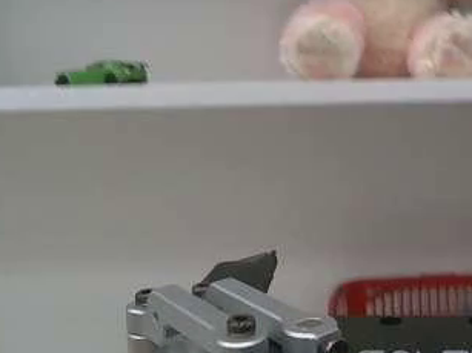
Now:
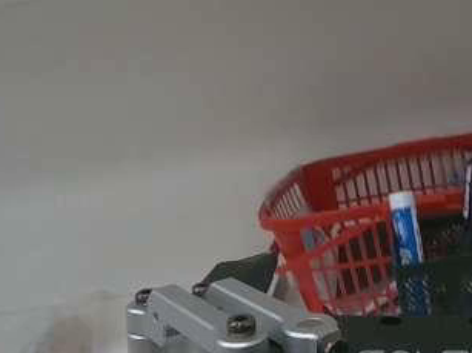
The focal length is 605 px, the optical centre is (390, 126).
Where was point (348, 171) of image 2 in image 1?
[379, 291]
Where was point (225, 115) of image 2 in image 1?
[282, 230]
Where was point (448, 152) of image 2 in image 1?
[462, 287]
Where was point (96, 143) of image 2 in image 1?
[163, 237]
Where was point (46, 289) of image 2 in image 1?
out of view
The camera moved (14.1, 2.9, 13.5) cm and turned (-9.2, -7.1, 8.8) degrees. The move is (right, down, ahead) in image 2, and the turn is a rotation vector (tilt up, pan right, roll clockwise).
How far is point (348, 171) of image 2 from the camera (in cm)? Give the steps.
In image 1: (379, 291)
Lens distortion: small
With the camera's turn undone = (379, 291) rotated by (9.2, 7.1, -8.8) degrees = (471, 185)
Parallax in x = 471 - 348 = 123 px
Pixels from centre = 471 - 390 = 81 px
Depth = (focal length * move right - pixels from centre * move ahead) / parallax = (605 * 14.1 - 81 * 13.5) / 123 = (8530.5 - 1093.5) / 123 = 7437 / 123 = 60.5 cm
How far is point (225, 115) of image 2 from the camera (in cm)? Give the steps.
In image 1: (282, 230)
Lens distortion: small
With the camera's turn undone = (282, 230) rotated by (9.2, 7.1, -8.8) degrees = (368, 141)
Parallax in x = 368 - 225 = 143 px
Pixels from centre = 368 - 390 = -22 px
Depth = (focal length * move right - pixels from centre * move ahead) / parallax = (605 * 14.1 - (-22) * 13.5) / 143 = (8530.5 - (-297)) / 143 = 8827.5 / 143 = 61.7 cm
